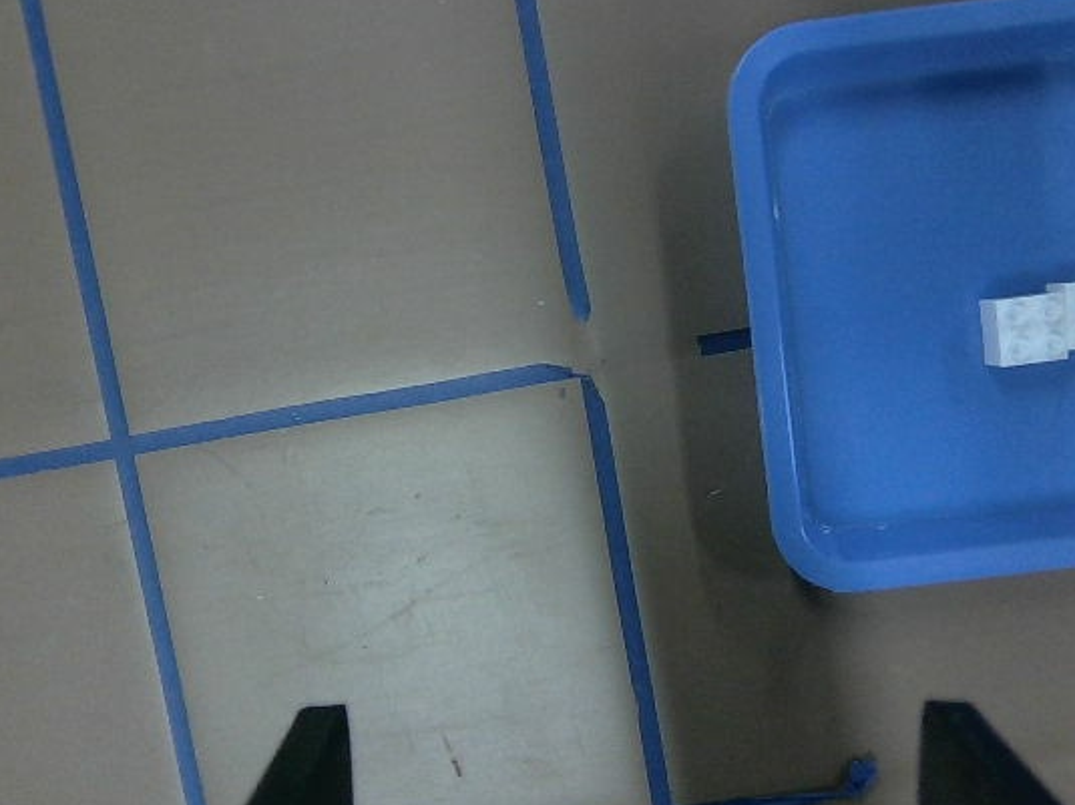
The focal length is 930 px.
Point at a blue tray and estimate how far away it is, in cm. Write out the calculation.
Pixel: (935, 159)
Opposite edges: (962, 5), (1022, 572)
Size in pixels = √((1022 - 962)² + (572 - 5)²) = 570 px
True size ≈ 26.6 cm
Distance from the camera = focal length × true size / size in pixels = 930 × 26.6 / 570 = 43.4 cm
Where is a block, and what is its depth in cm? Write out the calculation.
Pixel: (1025, 330)
Opposite edges: (1022, 298), (1028, 362)
Size in pixels = √((1028 - 1022)² + (362 - 298)²) = 64 px
True size ≈ 3.1 cm
Distance from the camera = focal length × true size / size in pixels = 930 × 3.1 / 64 = 45.0 cm
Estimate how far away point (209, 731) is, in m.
0.487
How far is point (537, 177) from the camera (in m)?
0.464
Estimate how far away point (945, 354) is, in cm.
46.5
